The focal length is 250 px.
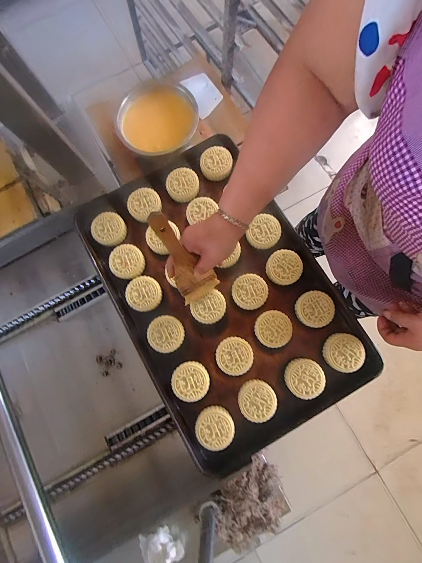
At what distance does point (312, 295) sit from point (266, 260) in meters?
0.118

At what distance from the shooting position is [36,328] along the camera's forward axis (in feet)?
1.876

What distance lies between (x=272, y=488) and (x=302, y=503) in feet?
2.897

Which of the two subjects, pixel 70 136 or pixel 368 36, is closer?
pixel 368 36

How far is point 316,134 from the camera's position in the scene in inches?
12.44

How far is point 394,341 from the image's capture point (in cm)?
44.3

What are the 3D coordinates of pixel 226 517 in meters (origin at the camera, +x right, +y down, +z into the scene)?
(0.028, 0.434, 0.461)

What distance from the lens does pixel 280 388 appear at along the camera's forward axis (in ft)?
1.639

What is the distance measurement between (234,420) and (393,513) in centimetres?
120.8

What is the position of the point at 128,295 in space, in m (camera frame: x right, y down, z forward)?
(-0.170, 0.029, 0.518)

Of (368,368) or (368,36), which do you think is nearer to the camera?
(368,36)

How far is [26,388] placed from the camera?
0.556m

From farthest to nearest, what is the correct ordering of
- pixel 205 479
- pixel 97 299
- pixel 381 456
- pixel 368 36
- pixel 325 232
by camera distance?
1. pixel 381 456
2. pixel 325 232
3. pixel 97 299
4. pixel 205 479
5. pixel 368 36

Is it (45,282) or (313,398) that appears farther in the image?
(45,282)

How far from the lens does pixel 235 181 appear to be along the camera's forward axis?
35.8 cm

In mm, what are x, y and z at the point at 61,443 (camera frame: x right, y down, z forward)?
(-317, 344, 531)

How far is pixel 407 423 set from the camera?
109.7 cm

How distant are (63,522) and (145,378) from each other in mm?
347

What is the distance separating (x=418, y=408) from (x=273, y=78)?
1.401 metres

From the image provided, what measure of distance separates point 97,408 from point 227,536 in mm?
341

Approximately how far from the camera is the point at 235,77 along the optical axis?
77.3cm

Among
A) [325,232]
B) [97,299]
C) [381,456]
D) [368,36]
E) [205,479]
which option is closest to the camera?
[368,36]

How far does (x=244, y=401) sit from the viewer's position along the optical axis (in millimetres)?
475
